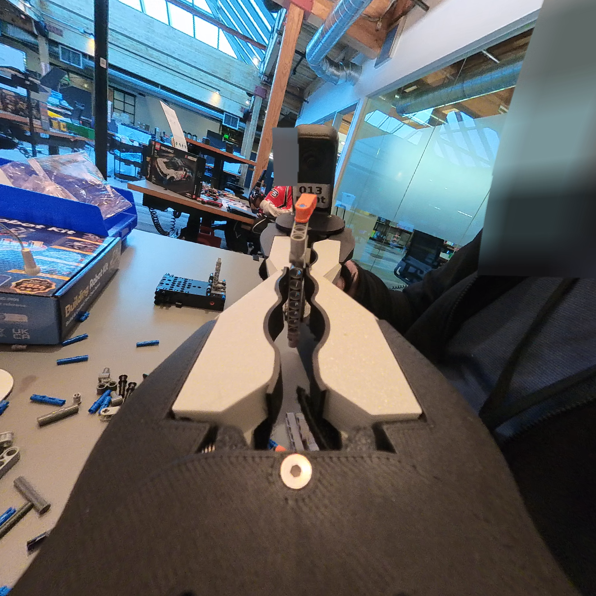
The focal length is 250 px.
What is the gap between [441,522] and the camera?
0.140 feet

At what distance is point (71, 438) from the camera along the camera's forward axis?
0.642 feet

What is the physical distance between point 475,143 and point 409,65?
1604 millimetres

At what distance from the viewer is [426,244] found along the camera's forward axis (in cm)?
281.3

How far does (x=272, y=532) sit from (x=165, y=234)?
258.6 cm

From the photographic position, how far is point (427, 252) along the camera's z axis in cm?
285.3

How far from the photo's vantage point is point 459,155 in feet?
7.188

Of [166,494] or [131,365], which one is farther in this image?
[131,365]

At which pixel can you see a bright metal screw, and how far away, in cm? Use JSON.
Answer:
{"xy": [296, 470], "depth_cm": 5.2}

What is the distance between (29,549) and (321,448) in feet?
0.645

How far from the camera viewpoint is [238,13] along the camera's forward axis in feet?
14.901

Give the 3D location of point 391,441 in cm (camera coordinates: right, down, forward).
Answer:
(2.2, 3.3, 5.8)

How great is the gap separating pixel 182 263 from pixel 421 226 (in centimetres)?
253.9

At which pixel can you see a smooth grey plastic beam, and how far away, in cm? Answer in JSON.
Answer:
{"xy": [298, 245], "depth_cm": 12.3}

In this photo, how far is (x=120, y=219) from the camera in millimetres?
573

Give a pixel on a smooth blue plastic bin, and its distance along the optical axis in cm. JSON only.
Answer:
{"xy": [64, 209], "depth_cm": 39.0}

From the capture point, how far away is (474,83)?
2770 millimetres

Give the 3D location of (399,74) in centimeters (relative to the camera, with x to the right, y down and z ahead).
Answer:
(122.4, -269.4, 302.1)

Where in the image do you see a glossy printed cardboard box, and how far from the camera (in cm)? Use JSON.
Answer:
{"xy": [55, 267], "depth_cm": 28.8}

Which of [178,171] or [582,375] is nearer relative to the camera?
[582,375]

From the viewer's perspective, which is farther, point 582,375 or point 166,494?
point 582,375
